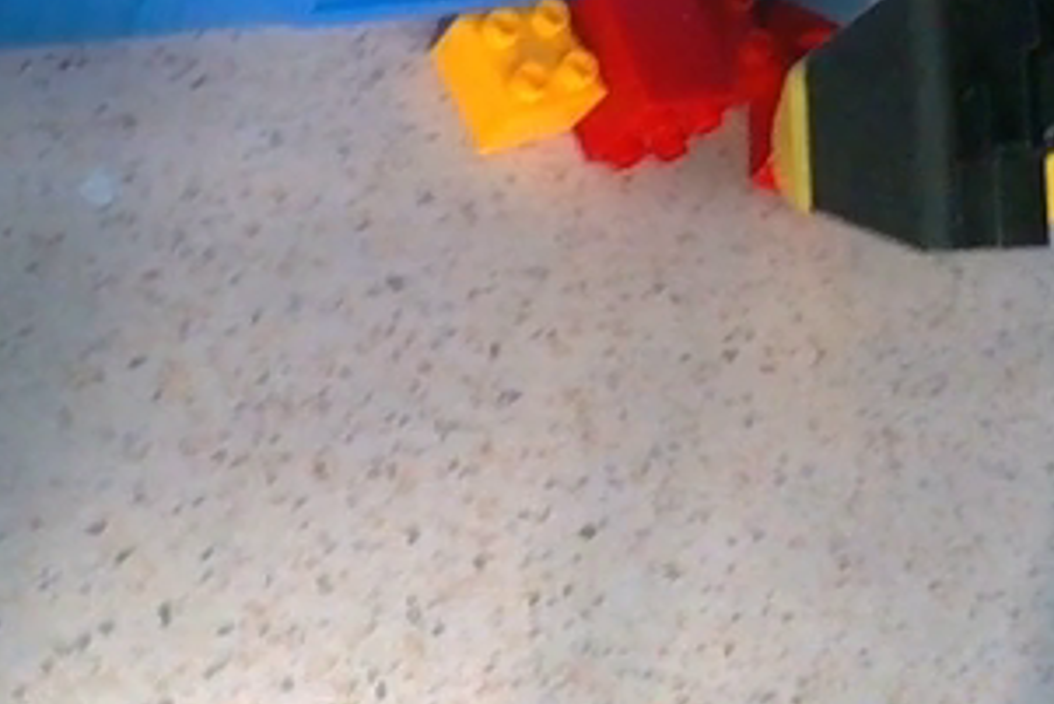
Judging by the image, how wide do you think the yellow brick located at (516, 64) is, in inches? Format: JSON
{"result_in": 1.4}

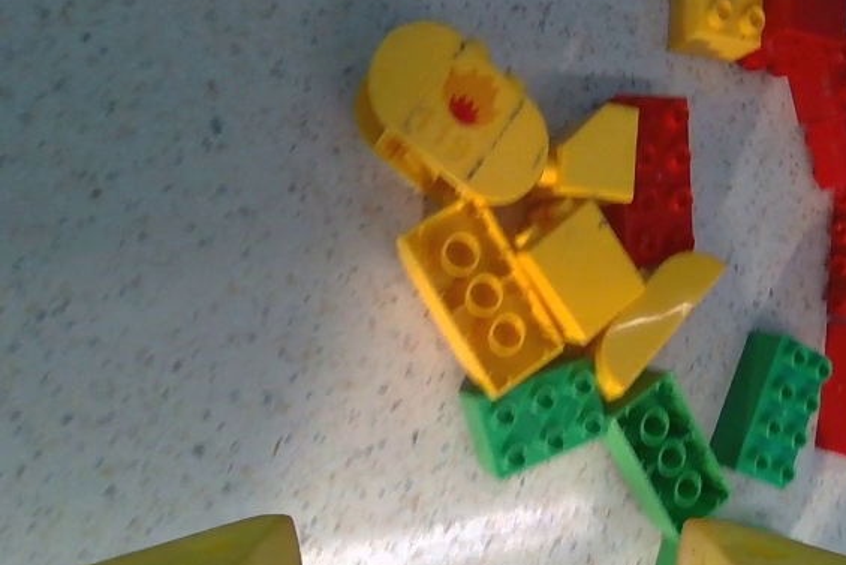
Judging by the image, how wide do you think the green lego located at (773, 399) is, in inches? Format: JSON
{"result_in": 1.4}

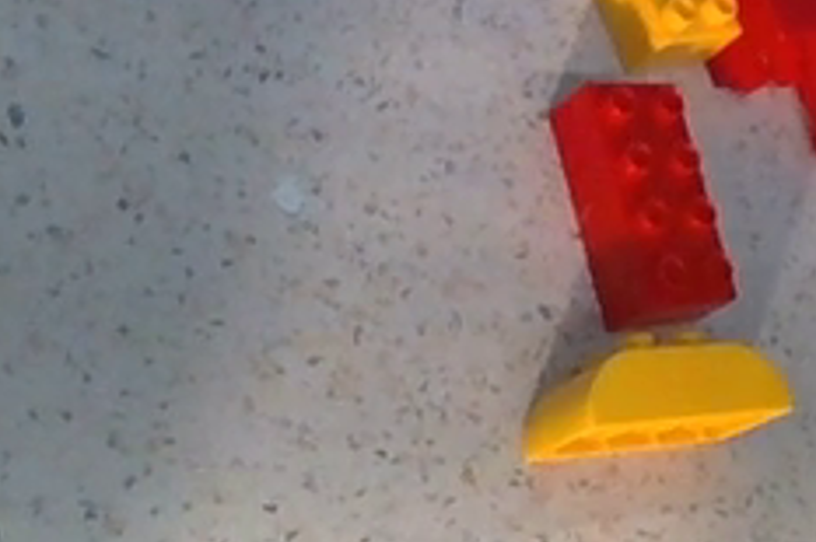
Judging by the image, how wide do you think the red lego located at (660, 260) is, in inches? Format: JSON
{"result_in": 1.3}

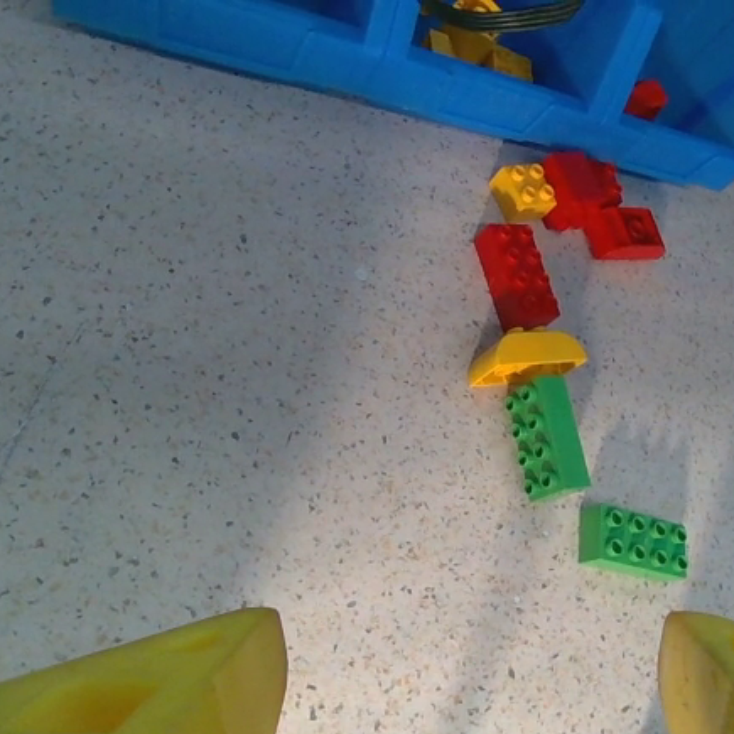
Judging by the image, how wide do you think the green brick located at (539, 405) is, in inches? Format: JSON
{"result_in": 1.4}

